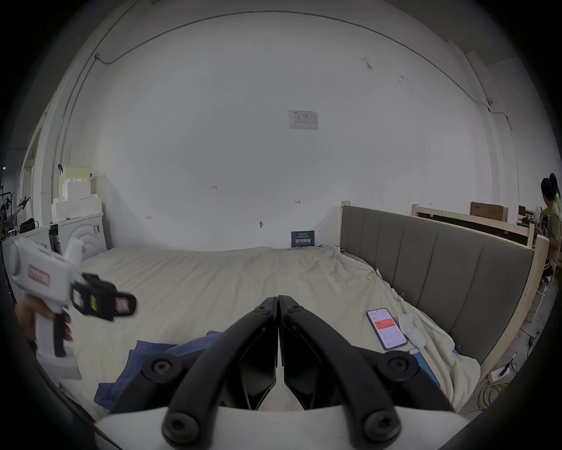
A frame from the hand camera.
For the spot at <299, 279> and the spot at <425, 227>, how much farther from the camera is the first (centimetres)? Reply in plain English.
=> The spot at <299, 279> is farther by 31.8 cm.
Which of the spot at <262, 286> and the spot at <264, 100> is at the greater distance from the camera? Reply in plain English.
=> The spot at <264, 100> is more distant.
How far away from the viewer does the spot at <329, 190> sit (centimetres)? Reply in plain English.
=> Depth: 119.8 cm.
